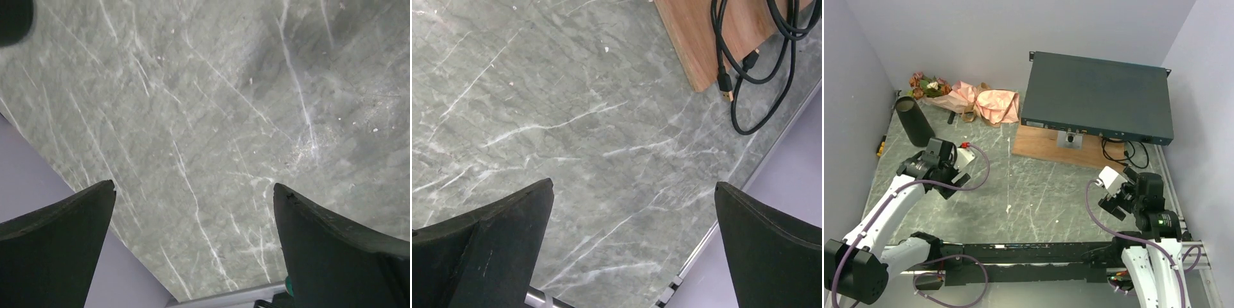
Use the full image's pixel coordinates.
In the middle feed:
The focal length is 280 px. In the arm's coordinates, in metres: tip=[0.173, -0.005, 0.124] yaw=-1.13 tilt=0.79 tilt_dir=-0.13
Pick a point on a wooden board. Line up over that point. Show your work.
Wooden board: at (699, 39)
Spot straight below the gripper: (572, 145)
Error right in the image ≈ 0.134 m
Error up in the image ≈ 0.101 m
Image right, in the arm's axes = (cos(yaw), sin(yaw)) = (cos(-1.13), sin(-1.13)) = (0.427, -0.904)
Image up, in the arm's axes = (-sin(yaw), cos(yaw)) = (0.904, 0.427)
Move = error right × image right + error up × image up = 0.134 × (0.427, -0.904) + 0.101 × (0.904, 0.427) = (0.149, -0.078) m
Goal = tip + move = (0.173, -0.005) + (0.149, -0.078) = (0.322, -0.083) m
Length of the move = √(0.149² + (-0.078)²) = 0.168 m
Already lined up (within 0.02 m)? 0.168 ≥ 0.02, so no
